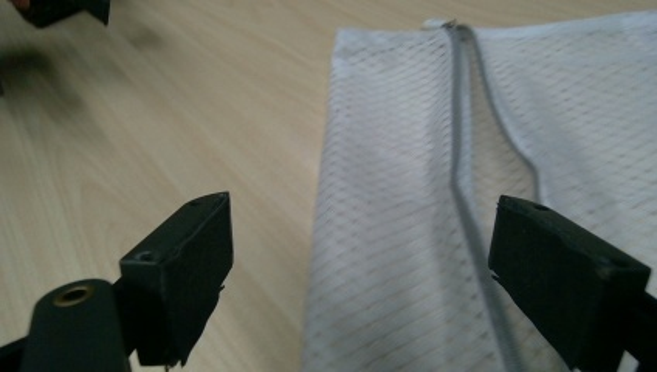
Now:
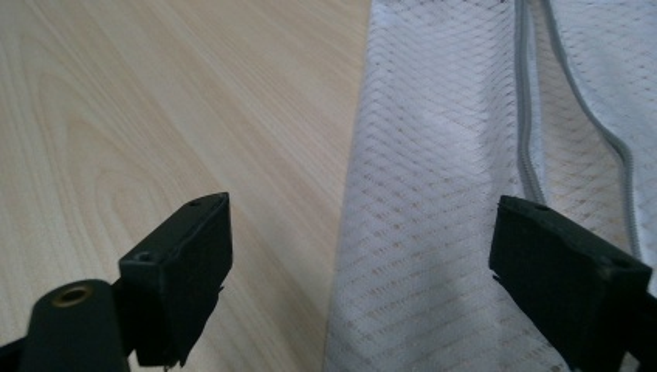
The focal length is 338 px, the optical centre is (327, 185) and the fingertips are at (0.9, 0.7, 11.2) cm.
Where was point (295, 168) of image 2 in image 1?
[271, 207]
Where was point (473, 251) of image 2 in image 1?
[422, 265]
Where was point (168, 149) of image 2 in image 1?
[164, 201]
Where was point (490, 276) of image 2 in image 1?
[437, 284]
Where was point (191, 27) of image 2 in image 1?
[181, 94]
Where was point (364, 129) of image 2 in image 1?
[327, 168]
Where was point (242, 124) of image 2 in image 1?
[226, 174]
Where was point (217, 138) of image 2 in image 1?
[205, 188]
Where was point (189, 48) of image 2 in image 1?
[180, 113]
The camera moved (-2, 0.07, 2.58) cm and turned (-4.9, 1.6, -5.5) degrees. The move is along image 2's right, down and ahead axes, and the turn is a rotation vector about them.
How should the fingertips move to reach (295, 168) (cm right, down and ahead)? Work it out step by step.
In image 1: (271, 207)
Lens distortion: small
Without the rotation = (271, 207) rotated by (4.9, -1.6, 5.5) degrees = (261, 172)
Shift in x = 261 - 295 = -34 px
Pixels from centre = 261 - 327 = -66 px
Depth = (focal length * move right - pixels from centre * move ahead) / shift = (338 * (-2) - (-66) * 2.58) / (-34) = (-676 - (-170.28)) / (-34) = -505.72 / (-34) = 14.9 cm
Right of the camera = (x - centre x) * depth / focal length = (295 - 327) * 14.9 / 338 = -1.4 cm
Down from the camera = (y - centre y) * depth / focal length = (168 - 185) * 14.9 / 338 = -0.7 cm
Offset = (right, down, depth) - fingertips = (-1.4, -0.7, 14.9) - (0.9, 0.7, 11.2) = (-2.3, -1.4, 3.7) cm
Between the fingers? no
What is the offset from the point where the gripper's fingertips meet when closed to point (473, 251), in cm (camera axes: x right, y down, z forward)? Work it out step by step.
In image 1: (422, 265)
Lens distortion: small
Without the rotation = (422, 265) rotated by (4.9, -1.6, 5.5) degrees = (404, 243)
Shift in x = 404 - 473 = -69 px
Pixels from centre = 404 - 327 = 77 px
Depth = (focal length * move right - pixels from centre * move ahead) / shift = (338 * (-2) - 77 * 2.58) / (-69) = (-676 - 198.66) / (-69) = -874.66 / (-69) = 12.7 cm
Right of the camera = (x - centre x) * depth / focal length = (473 - 327) * 12.7 / 338 = 5.5 cm
Down from the camera = (y - centre y) * depth / focal length = (251 - 185) * 12.7 / 338 = 2.5 cm
Offset = (right, down, depth) - fingertips = (5.5, 2.5, 12.7) - (0.9, 0.7, 11.2) = (4.6, 1.8, 1.5) cm
Between the fingers? no
